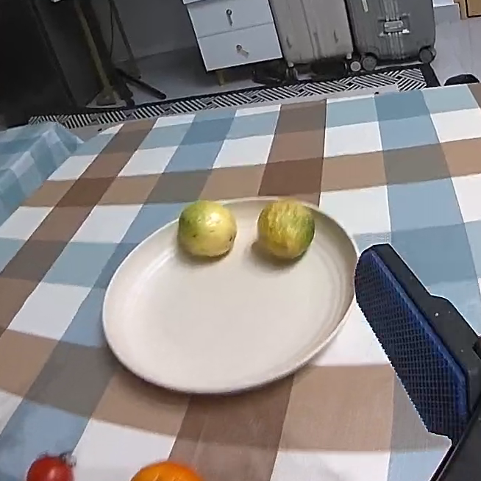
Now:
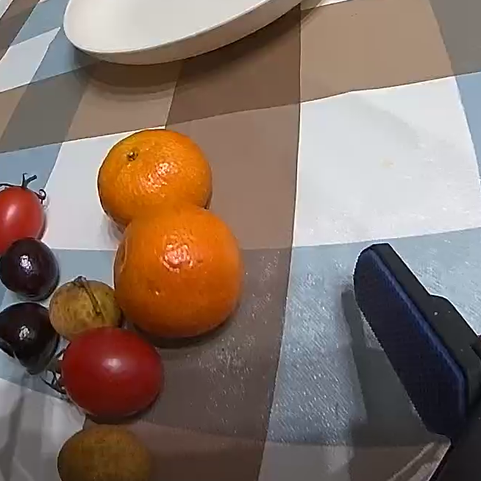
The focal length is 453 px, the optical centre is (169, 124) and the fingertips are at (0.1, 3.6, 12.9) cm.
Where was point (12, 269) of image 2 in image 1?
out of view
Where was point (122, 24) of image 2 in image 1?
[152, 332]
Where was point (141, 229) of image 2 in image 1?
out of view
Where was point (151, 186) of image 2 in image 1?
out of view
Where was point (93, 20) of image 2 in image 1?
[128, 317]
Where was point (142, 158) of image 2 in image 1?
out of view
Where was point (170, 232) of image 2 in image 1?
out of view
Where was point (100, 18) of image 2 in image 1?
[134, 316]
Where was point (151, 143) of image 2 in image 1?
[172, 478]
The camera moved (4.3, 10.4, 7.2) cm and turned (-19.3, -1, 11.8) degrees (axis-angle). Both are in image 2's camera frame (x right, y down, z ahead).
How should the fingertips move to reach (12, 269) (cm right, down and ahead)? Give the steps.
Match in image 1: out of view, so can't triangulate
Estimated depth ≈ 17.3 cm
Right of the camera ≈ -6.5 cm
Down from the camera ≈ 6.0 cm
Offset = (right, down, depth) - fingertips = (-6.5, 6.0, 17.3) - (0.1, 3.6, 12.9) = (-6.6, 2.4, 4.4) cm
If I closed now, would that point be between the fingertips? no
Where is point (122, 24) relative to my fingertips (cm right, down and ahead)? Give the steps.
Match in image 1: (152, 332)
Lens distortion: too large to triangulate
Estimated depth ≈ 29.6 cm
Right of the camera = (x - centre x) * depth / focal length = (122 - 169) * 29.6 / 453 = -3.1 cm
Down from the camera = (y - centre y) * depth / focal length = (24 - 124) * 29.6 / 453 = -6.5 cm
Offset = (right, down, depth) - fingertips = (-3.1, -6.5, 29.6) - (0.1, 3.6, 12.9) = (-3.2, -10.1, 16.7) cm
If I closed now, would that point be between the fingertips? no
